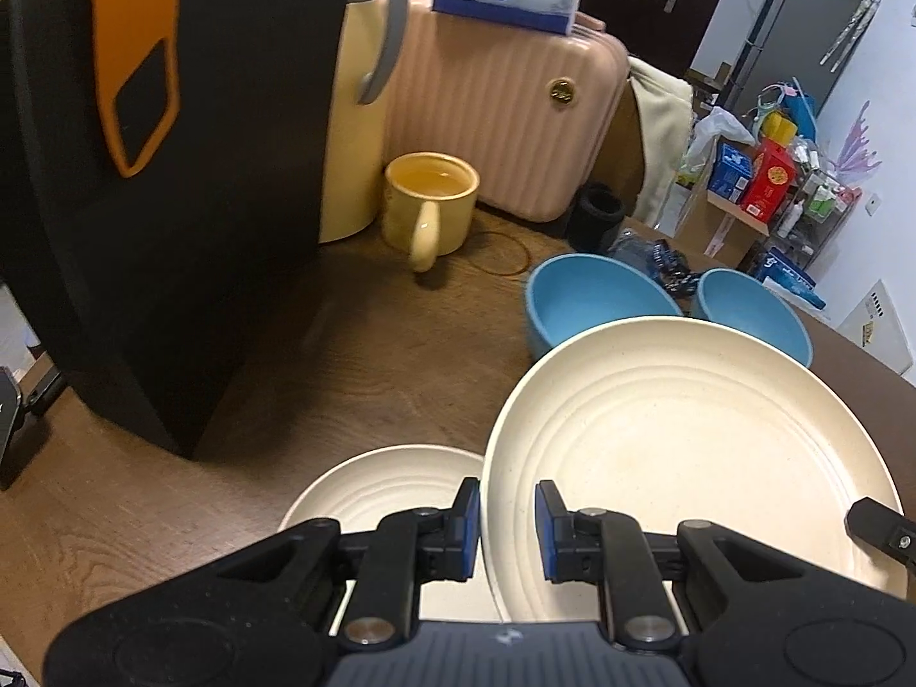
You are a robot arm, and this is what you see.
When the black paper bag at 148,201 is dragged toward the photo's centre, which side of it trails, right or left?
left
If I push the black paper bag at 148,201 from its right side, will it move toward the centre or away from the centre of the photo?
away from the centre
